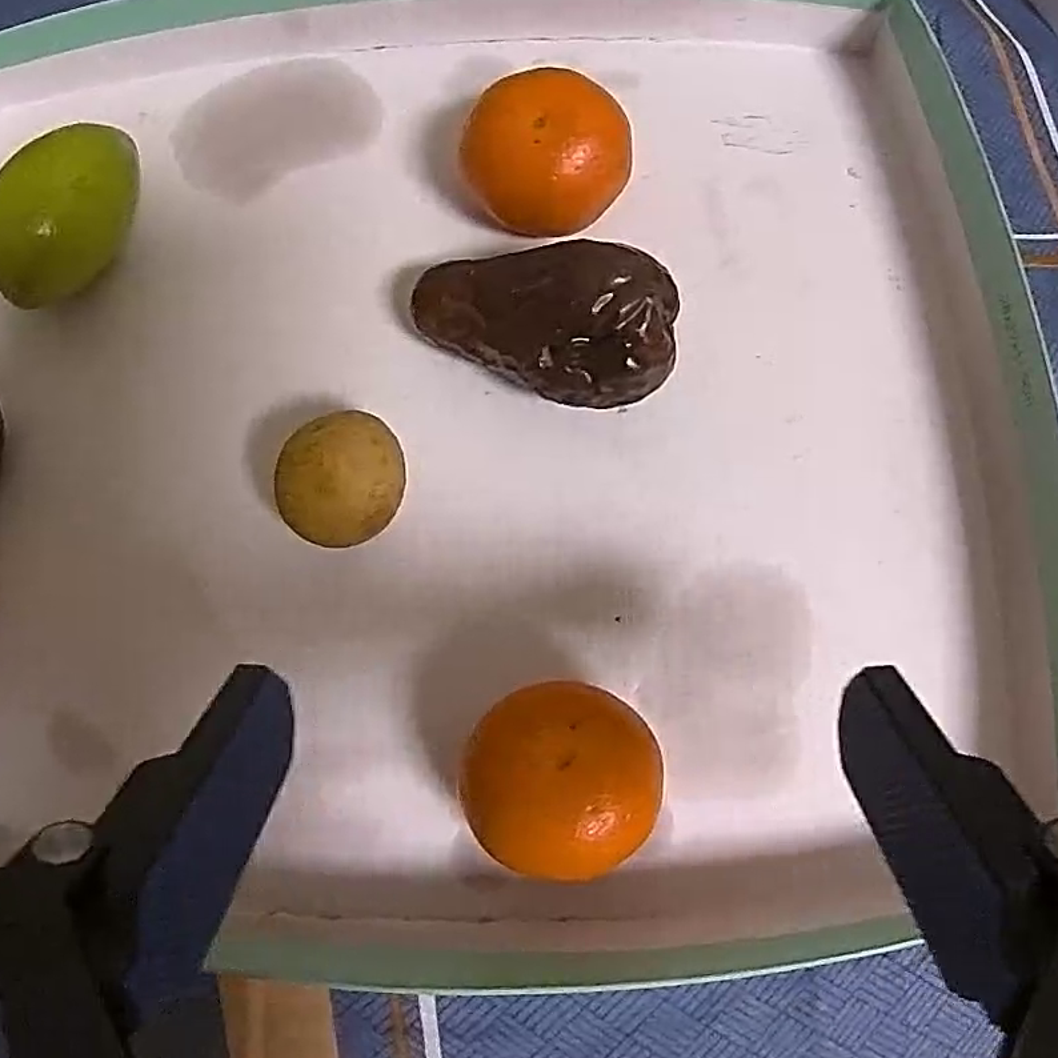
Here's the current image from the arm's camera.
If a robot correctly reported which side of the green fruit seen at (55, 212) the small tan fruit seen at (340, 479) is on, what did it report, left or right? right
In a horizontally flipped copy of this photo, which side of the green fruit seen at (55, 212) would the small tan fruit seen at (340, 479) be on: right or left? left
